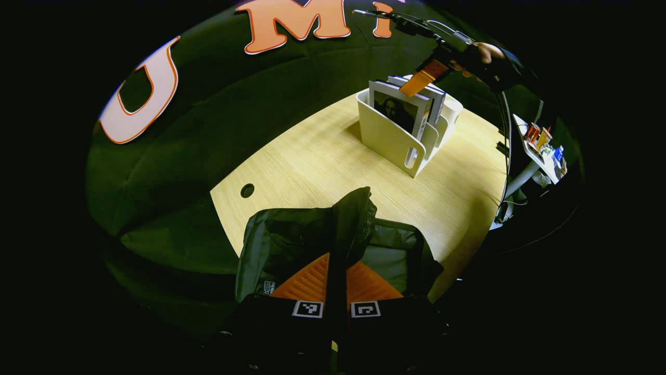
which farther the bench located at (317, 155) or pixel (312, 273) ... bench located at (317, 155)
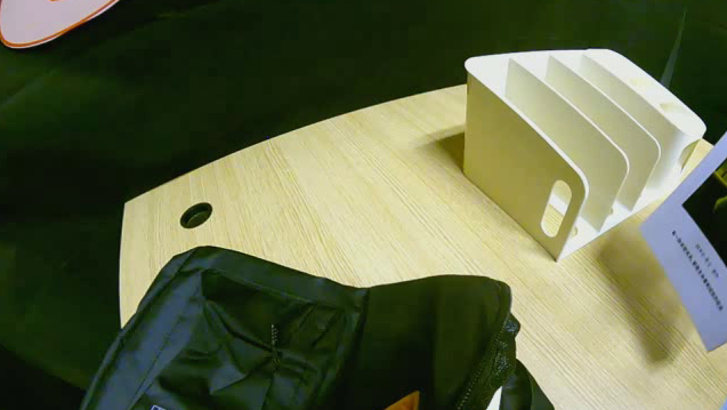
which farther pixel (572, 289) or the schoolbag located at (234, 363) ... pixel (572, 289)
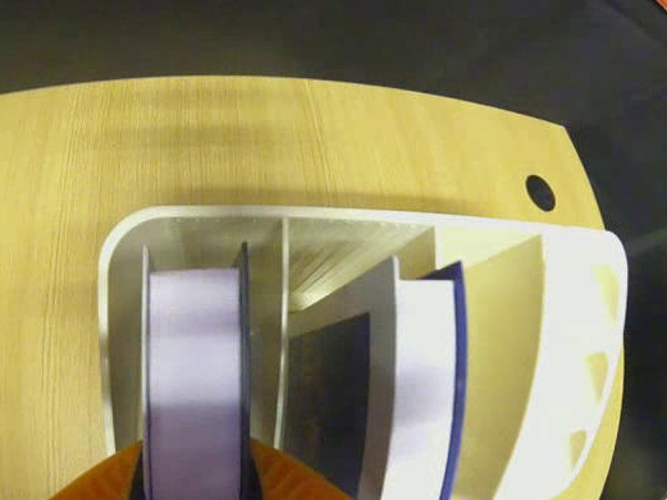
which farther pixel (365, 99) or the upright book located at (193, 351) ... pixel (365, 99)
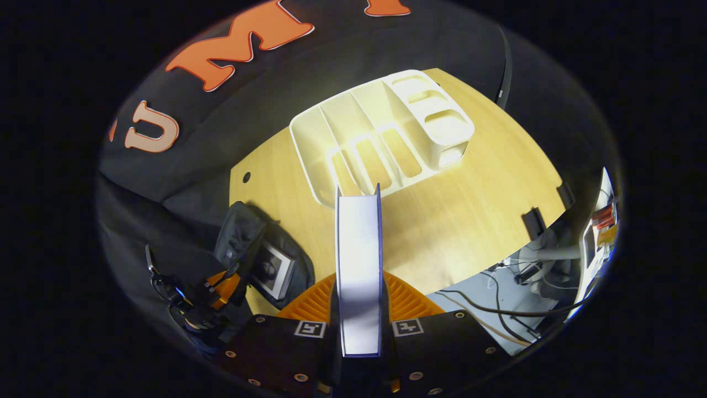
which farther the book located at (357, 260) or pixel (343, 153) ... pixel (343, 153)
